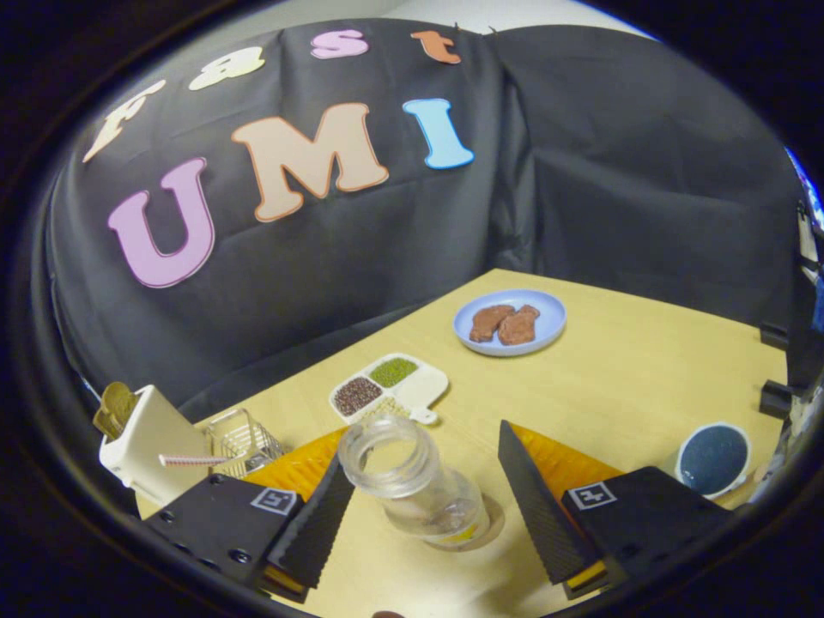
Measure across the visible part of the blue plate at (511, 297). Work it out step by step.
Real span ≈ 19.6 cm
Edge pixels: (453, 322), (565, 322)
Apparent span = 565 - 453 = 112 px
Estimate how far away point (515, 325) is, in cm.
46.5
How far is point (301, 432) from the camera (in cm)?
34.4
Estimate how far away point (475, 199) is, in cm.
76.1
